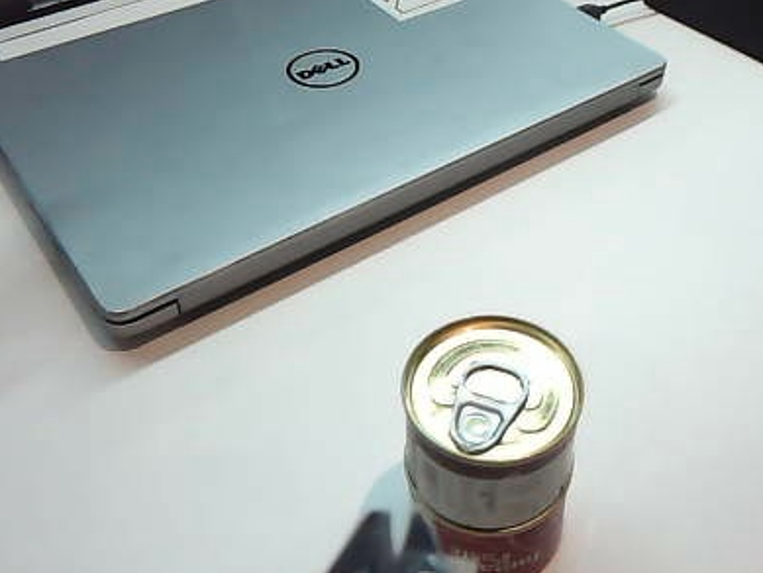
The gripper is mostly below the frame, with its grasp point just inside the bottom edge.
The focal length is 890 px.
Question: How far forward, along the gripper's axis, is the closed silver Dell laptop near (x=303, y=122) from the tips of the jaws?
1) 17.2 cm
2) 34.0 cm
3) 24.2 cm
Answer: 2) 34.0 cm

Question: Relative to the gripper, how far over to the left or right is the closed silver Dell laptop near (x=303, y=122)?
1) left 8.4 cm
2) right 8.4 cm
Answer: 1) left 8.4 cm

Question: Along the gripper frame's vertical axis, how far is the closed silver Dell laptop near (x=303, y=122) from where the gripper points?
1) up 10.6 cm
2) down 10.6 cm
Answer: 2) down 10.6 cm

